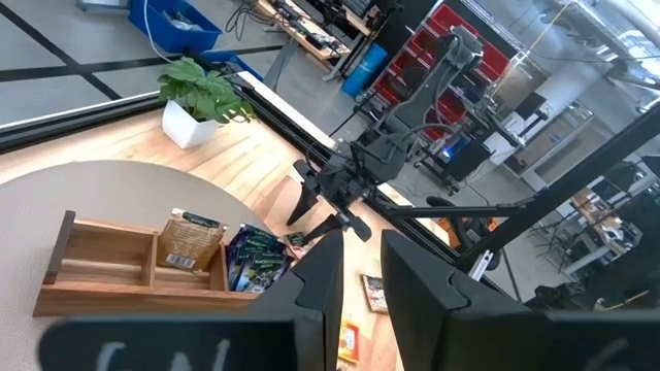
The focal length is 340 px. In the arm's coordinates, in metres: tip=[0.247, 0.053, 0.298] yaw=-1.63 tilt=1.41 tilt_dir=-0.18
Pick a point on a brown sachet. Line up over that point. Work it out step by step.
Brown sachet: at (191, 236)
Spot straight below the gripper: below the image
Gap right in the image ≈ -0.044 m
Gap up in the image ≈ 0.212 m
Image right, in the arm's axes = (cos(yaw), sin(yaw)) = (cos(-1.63), sin(-1.63)) = (-0.059, -0.998)
Image up, in the arm's axes = (-sin(yaw), cos(yaw)) = (0.998, -0.059)
Move = gap right * image right + gap up * image up = -0.044 * (-0.059, -0.998) + 0.212 * (0.998, -0.059) = (0.214, 0.031) m
New position = tip + move = (0.247, 0.053) + (0.214, 0.031) = (0.461, 0.084) m
Distance to move = sqrt(0.214^2 + 0.031^2) = 0.216 m
Lined up to begin with (within 0.02 m)? 0.216 >= 0.02, so no
